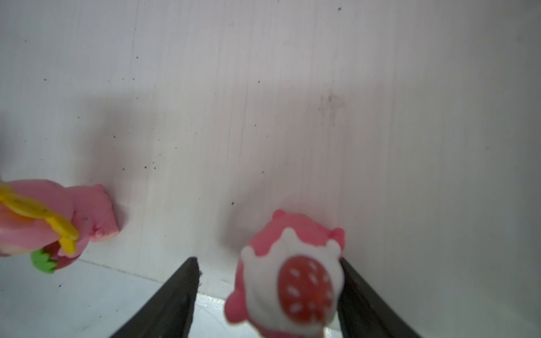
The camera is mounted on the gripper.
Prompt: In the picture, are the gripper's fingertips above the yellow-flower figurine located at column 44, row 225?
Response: no

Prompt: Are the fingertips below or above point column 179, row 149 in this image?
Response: below

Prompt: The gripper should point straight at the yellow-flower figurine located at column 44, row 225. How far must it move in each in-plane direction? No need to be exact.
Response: 0.10 m to the left and 0.03 m up

